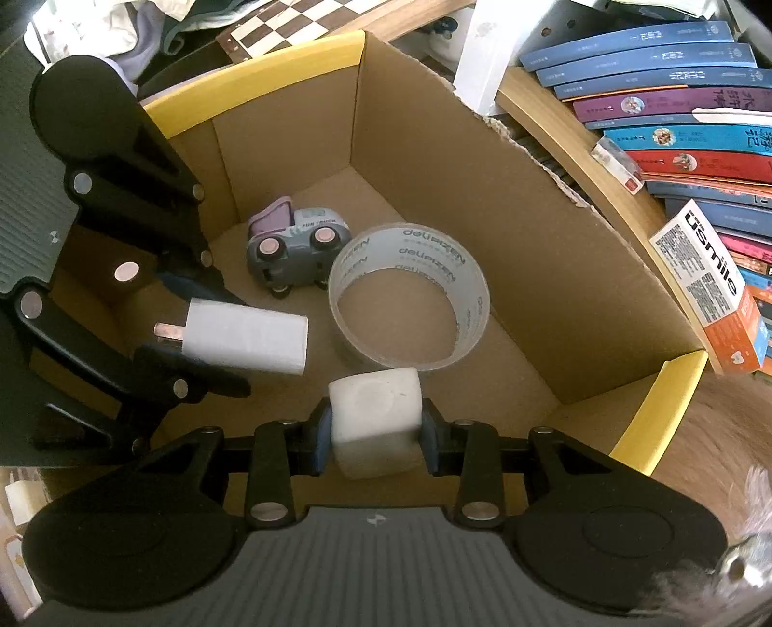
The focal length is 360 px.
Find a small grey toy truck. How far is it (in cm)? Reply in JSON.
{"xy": [296, 251], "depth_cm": 18.3}
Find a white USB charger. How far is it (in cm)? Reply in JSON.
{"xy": [246, 335], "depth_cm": 13.3}
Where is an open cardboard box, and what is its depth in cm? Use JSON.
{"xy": [530, 217], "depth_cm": 14.5}
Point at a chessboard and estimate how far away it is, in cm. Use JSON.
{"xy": [289, 19], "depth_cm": 24.3}
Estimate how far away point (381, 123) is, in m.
0.19
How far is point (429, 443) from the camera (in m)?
0.11
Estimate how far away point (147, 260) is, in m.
0.20
